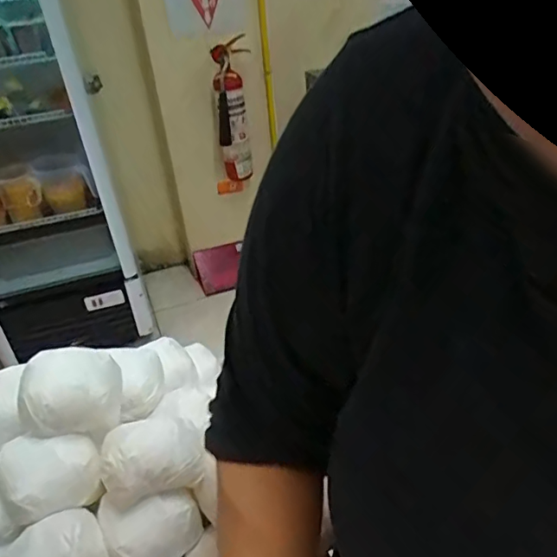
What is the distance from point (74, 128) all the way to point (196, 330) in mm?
908

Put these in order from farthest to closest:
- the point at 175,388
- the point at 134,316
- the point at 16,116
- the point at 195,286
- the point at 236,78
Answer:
1. the point at 195,286
2. the point at 134,316
3. the point at 236,78
4. the point at 16,116
5. the point at 175,388

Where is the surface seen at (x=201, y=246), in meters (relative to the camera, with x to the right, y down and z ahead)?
(-0.348, -0.142, 2.337)

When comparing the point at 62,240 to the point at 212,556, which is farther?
the point at 62,240

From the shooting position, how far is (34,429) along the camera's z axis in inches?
17.86

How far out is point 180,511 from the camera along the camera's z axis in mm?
438

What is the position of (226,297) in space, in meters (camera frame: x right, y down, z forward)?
(-0.226, 0.080, 2.244)

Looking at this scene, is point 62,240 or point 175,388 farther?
point 62,240

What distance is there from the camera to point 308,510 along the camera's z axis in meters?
0.350

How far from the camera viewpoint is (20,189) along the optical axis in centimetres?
158.6

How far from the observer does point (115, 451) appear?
431 mm

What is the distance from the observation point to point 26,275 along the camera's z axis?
1787 millimetres

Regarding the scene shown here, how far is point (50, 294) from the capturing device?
1.773 m

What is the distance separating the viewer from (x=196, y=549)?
448 mm

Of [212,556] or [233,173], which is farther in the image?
[233,173]

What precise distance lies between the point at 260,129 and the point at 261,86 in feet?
0.477

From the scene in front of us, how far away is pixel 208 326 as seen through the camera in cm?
208.5

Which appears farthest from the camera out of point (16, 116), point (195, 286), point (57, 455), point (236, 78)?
point (195, 286)

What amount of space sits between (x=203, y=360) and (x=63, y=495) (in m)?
0.251

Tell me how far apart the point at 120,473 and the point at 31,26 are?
1.078 m

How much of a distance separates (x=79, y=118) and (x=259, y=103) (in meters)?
0.626

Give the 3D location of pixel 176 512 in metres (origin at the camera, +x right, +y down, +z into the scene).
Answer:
(-0.085, 0.196, 0.436)

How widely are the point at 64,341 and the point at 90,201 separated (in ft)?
1.662
